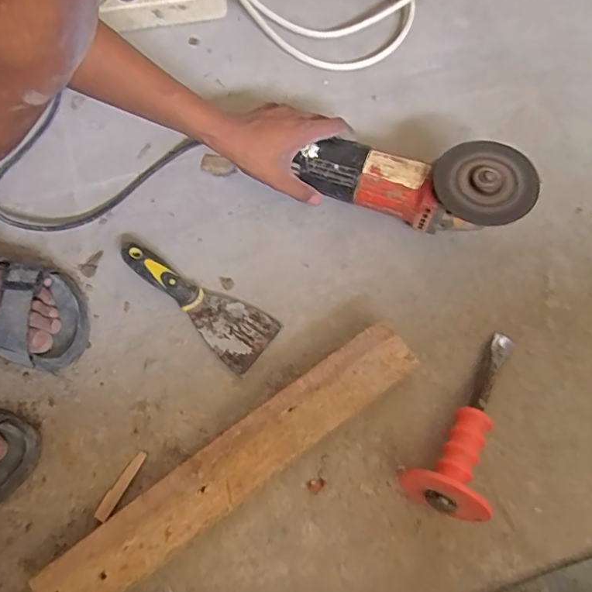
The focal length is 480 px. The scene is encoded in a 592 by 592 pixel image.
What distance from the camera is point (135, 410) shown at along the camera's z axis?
486 millimetres

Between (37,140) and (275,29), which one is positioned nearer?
(37,140)

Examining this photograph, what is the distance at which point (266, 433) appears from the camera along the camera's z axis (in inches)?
17.63

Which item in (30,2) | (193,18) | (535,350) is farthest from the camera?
(193,18)

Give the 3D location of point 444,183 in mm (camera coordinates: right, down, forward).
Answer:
(148, -113, 515)

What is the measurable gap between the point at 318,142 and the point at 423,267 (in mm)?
181

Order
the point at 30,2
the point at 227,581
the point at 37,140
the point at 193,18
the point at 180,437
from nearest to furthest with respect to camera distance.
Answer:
the point at 30,2 → the point at 227,581 → the point at 180,437 → the point at 37,140 → the point at 193,18

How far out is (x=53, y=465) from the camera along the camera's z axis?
460mm

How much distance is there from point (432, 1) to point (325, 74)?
195 mm

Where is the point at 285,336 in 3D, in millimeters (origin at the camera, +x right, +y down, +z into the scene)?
(-12, 45, 525)

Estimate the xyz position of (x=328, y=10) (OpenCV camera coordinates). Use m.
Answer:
(0.043, -0.403, 0.725)

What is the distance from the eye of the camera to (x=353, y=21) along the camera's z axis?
0.694 m

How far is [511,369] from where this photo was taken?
1.725 ft

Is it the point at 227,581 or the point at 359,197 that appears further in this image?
the point at 359,197

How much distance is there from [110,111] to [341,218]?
1.071ft

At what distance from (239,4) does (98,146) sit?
0.286 meters

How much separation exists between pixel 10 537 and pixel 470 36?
2.663 feet

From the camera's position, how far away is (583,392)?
520 mm

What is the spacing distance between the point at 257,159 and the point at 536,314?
0.345 metres

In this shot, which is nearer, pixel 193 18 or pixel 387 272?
pixel 387 272

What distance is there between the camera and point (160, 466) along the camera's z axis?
46.6 centimetres

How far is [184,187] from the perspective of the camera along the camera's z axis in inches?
23.24

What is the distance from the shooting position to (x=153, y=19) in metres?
0.674
